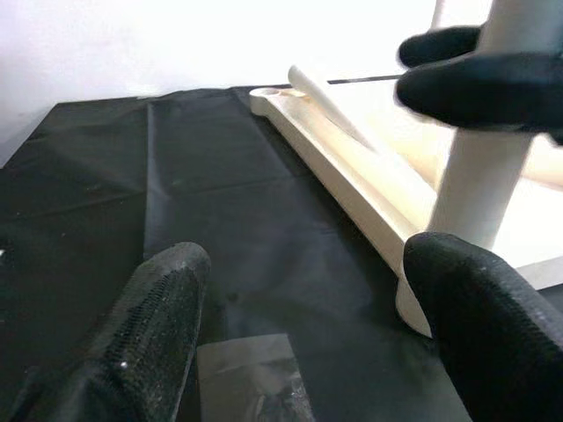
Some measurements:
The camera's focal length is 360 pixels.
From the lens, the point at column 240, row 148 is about 47 cm away.
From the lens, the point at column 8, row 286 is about 26 cm away.
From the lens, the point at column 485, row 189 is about 15 cm away.
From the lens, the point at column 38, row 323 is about 23 cm away.
